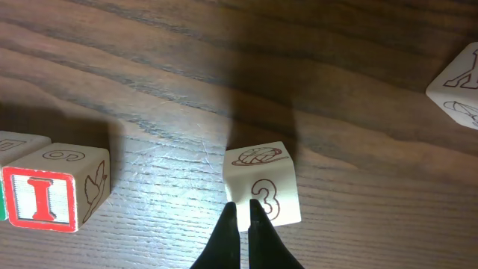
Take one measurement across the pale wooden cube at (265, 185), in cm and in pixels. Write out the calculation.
Actual size ≈ 3.2 cm
Edge pixels: (225, 192), (296, 180)
Size in pixels = √((296 − 225)² + (192 − 180)²) = 72 px
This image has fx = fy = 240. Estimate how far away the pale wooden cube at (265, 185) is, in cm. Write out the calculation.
Distance = focal length × actual size / size in pixels = 240 × 3.2 / 72 = 10.7 cm
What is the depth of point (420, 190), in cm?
13.7
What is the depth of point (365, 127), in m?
0.126
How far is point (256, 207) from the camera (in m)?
0.086
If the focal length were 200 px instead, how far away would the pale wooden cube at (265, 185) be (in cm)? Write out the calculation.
Distance = focal length × actual size / size in pixels = 200 × 3.2 / 72 = 8.9 cm
